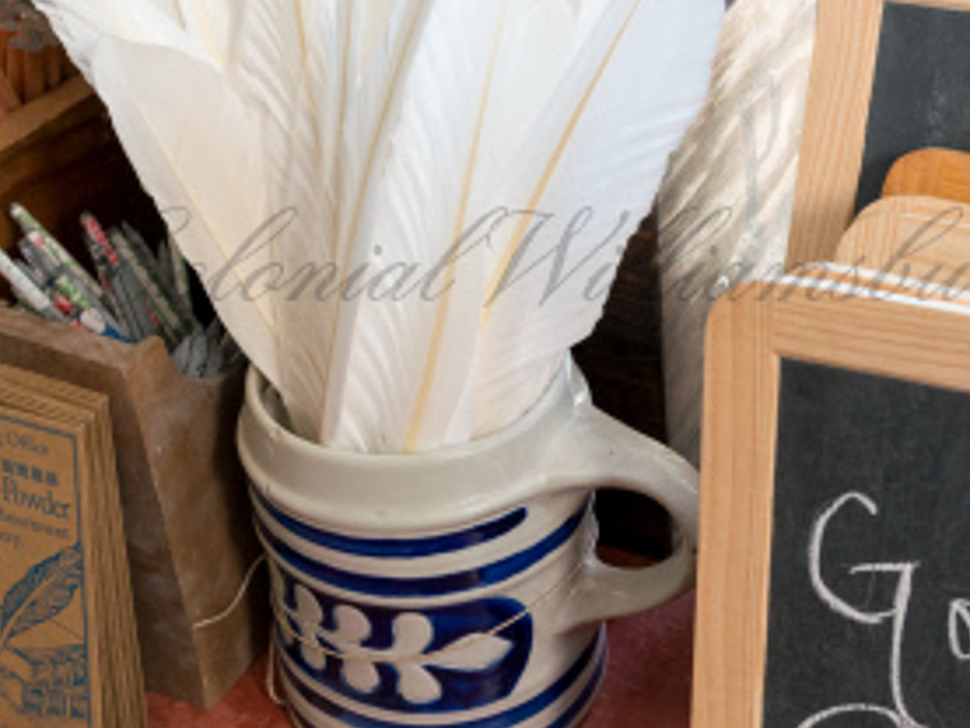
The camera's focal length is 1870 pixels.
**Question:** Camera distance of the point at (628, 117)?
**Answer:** That's 0.519 m.

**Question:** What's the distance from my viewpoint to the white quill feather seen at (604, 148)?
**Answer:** Estimated at 0.520 m.

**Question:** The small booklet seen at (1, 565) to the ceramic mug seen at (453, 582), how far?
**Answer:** Straight line: 0.151 m.

